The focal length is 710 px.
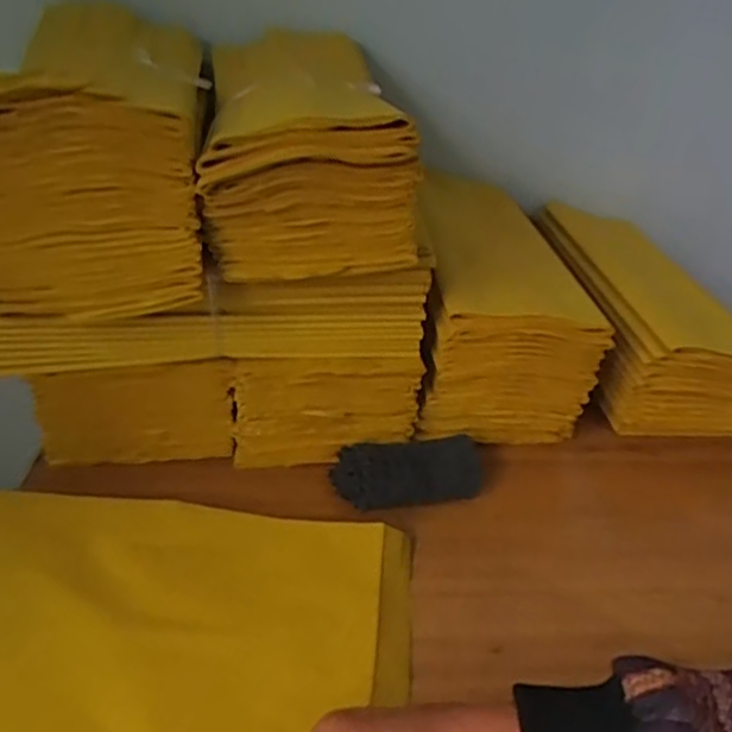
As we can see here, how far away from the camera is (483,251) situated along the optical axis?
635 millimetres

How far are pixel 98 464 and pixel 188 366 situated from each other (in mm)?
107

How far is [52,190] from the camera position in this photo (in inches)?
16.10

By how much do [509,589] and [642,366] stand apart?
0.763 ft

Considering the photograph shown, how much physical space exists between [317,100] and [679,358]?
0.347 m

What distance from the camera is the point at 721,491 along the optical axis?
22.39 inches

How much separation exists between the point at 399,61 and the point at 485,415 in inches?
13.93

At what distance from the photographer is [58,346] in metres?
0.498

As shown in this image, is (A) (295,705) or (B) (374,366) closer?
(A) (295,705)

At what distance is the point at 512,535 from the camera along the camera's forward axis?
50.8 cm

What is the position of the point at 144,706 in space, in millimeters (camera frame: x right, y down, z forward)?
(-115, 177, 368)

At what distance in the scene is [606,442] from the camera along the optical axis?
1.992ft

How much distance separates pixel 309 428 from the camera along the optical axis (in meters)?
0.552

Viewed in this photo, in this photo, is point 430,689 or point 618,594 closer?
point 430,689

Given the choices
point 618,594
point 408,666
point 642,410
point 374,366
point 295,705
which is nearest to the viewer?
point 295,705

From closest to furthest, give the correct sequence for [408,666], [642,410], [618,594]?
[408,666] → [618,594] → [642,410]

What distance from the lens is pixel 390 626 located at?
428 mm

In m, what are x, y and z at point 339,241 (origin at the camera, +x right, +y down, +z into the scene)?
(-0.018, -0.082, 0.465)

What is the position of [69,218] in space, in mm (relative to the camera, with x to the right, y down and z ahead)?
(-175, -87, 418)

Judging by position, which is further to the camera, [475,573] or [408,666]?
[475,573]

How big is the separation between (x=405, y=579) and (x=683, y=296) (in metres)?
0.468

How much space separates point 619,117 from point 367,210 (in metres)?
0.210

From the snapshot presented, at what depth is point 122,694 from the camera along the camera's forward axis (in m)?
0.373
